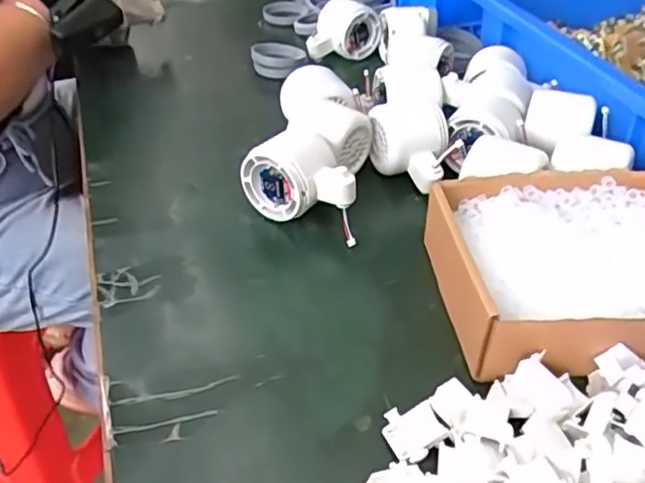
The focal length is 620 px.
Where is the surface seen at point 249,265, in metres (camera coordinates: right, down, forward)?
(-0.051, 0.017, 0.434)

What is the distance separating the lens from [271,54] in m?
0.683

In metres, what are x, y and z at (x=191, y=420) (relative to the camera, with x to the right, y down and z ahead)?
(-0.070, 0.095, 0.328)

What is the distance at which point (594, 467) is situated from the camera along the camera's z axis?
302mm

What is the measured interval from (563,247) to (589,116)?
17.3 centimetres

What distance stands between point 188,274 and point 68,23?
0.269 metres

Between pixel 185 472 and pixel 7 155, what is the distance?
1.733 ft

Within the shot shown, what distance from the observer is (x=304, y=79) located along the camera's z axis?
0.539 meters

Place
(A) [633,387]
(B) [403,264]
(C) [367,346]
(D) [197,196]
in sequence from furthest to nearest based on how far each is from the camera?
(D) [197,196], (B) [403,264], (C) [367,346], (A) [633,387]

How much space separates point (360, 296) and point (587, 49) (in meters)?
0.372

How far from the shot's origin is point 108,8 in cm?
55.6

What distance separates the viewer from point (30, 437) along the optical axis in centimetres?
85.5

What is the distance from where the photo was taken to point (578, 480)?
11.54 inches

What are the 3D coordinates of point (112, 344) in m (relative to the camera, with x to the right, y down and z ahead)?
(-0.124, 0.061, 0.366)

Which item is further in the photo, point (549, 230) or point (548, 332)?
point (549, 230)

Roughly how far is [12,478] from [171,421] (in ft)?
2.552

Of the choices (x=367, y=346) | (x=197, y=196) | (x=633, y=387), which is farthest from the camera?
(x=197, y=196)

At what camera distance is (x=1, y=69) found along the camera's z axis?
53.2 cm

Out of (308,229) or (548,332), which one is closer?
(548,332)

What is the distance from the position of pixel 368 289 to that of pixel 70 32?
0.341m

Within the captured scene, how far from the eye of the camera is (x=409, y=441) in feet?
1.036

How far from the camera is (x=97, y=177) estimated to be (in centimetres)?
51.0
